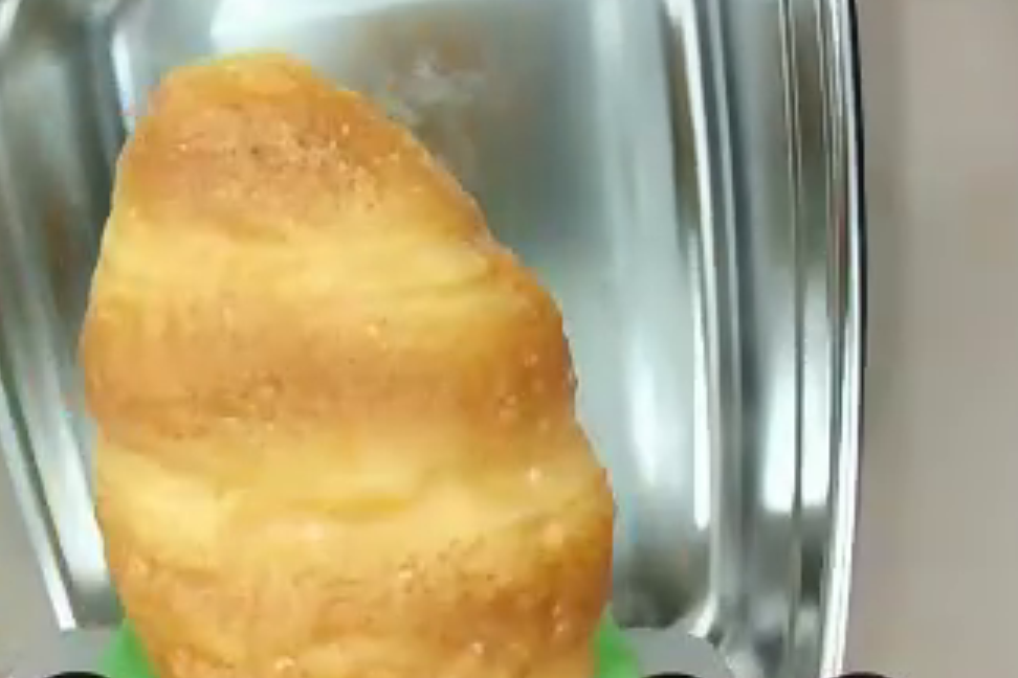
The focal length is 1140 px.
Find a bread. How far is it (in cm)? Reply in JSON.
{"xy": [356, 506], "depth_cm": 9.2}
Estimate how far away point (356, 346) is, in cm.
9.3
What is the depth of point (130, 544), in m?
0.098
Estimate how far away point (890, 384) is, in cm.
21.2
